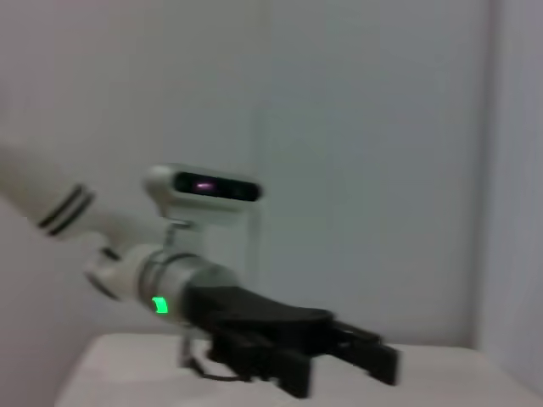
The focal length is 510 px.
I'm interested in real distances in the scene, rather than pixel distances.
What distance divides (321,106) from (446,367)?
1.515 ft

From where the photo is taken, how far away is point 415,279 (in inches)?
34.62

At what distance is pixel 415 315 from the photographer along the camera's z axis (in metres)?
0.886

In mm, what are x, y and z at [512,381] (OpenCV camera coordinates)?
(358, 269, 789)

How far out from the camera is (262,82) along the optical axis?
2.638 ft

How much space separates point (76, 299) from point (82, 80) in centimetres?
32.3

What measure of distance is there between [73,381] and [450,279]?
24.05 inches

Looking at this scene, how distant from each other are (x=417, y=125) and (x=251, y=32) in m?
0.307

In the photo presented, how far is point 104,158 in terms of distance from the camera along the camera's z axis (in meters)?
0.780

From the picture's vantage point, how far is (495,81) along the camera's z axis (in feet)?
2.815

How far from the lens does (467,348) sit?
92.4 centimetres

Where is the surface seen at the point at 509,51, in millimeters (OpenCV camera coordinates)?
(372, -247, 831)

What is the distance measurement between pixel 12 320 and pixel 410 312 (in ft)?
2.059

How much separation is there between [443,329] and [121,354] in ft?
1.756

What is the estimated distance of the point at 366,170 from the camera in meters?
0.845

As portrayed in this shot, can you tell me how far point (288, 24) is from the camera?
808mm

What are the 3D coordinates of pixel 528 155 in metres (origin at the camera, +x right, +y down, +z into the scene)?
(0.382, -0.076, 0.790)

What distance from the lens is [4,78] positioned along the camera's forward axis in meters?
0.745
